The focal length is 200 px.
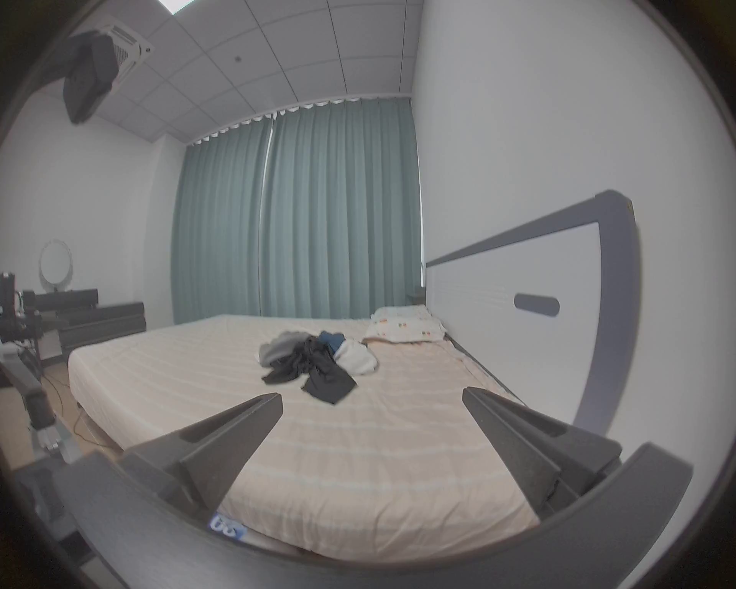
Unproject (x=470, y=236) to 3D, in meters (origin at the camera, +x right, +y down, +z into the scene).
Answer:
(0.415, -0.231, 0.723)

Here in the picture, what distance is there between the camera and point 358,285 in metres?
1.960

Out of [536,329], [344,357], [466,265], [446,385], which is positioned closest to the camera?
[536,329]

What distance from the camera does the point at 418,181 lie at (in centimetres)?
183.0

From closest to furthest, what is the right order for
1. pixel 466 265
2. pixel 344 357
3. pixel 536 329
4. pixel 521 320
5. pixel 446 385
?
1. pixel 536 329
2. pixel 521 320
3. pixel 446 385
4. pixel 344 357
5. pixel 466 265

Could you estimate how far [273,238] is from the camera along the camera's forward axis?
6.475ft

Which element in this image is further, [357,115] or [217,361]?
[357,115]

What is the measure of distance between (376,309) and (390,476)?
1.727 metres

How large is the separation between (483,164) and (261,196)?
7.252 ft

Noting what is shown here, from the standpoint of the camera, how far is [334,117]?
1818 mm

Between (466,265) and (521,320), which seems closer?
(521,320)

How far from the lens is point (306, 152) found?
6.149ft

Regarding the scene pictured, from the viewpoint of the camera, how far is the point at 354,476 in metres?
0.263

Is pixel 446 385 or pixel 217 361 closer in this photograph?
pixel 446 385

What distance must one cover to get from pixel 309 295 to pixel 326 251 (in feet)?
1.569

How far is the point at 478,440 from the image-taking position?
31.7 cm

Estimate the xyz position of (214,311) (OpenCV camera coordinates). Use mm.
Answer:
(-1900, 214, 2104)

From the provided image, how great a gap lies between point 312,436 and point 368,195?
200.3 centimetres

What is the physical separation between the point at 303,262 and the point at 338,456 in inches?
73.89

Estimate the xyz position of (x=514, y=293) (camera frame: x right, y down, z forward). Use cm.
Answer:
(38.4, -0.4, 44.6)

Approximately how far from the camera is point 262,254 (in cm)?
199.2

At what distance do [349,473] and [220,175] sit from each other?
311.9 cm

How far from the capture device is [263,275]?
2.012 m
